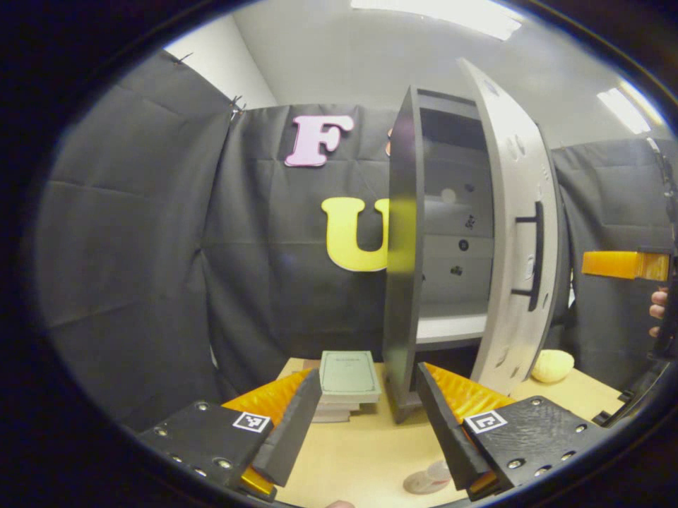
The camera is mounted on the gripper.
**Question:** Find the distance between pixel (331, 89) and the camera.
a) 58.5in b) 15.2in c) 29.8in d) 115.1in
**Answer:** a) 58.5in

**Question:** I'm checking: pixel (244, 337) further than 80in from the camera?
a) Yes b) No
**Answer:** b) No

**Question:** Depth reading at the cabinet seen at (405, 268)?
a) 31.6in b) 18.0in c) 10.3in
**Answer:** b) 18.0in

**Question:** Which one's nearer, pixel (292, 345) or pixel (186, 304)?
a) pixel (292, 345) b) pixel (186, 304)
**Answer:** b) pixel (186, 304)

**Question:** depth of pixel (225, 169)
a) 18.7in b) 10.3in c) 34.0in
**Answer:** c) 34.0in

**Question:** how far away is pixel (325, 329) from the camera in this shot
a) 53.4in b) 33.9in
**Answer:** b) 33.9in

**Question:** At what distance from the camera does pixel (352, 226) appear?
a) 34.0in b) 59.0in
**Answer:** a) 34.0in

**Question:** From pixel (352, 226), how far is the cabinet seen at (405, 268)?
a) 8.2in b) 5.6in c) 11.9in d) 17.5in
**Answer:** d) 17.5in

